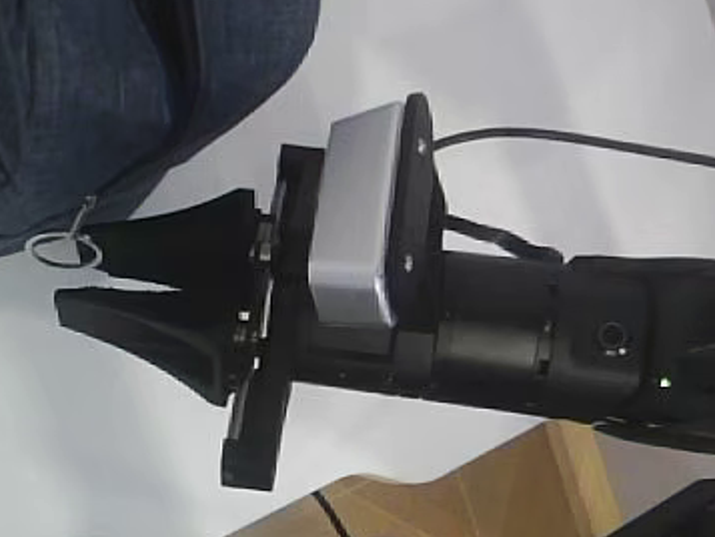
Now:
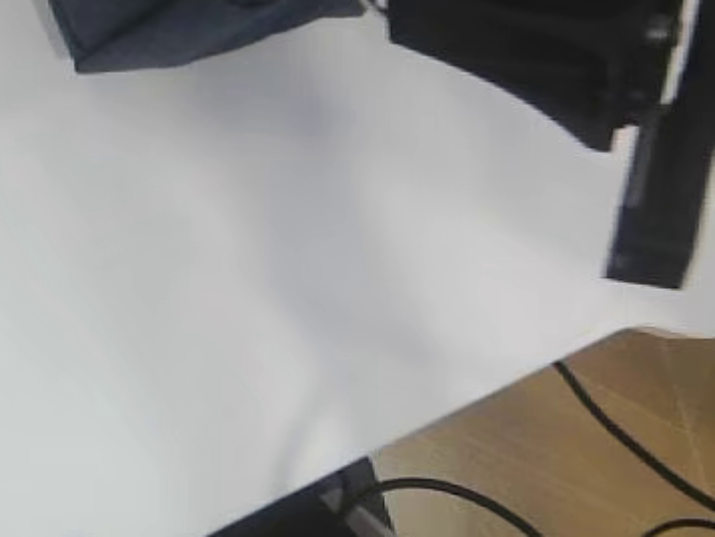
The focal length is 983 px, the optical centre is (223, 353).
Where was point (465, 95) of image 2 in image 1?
hidden
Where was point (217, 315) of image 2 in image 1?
out of view
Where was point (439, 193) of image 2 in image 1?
hidden
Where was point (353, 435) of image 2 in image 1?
out of view
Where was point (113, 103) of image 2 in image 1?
out of view
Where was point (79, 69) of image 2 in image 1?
out of view
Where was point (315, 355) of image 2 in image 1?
[78, 504]
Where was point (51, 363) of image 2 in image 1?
out of view
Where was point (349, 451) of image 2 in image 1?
out of view
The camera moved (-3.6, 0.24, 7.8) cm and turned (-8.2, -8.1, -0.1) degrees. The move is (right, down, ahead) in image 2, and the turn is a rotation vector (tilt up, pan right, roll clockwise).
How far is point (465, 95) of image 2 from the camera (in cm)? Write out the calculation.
In image 1: hidden, so can't triangulate
Estimated depth ≈ 39.5 cm
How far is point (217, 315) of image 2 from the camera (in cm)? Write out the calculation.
In image 1: out of view, so can't triangulate
Estimated depth ≈ 35.6 cm
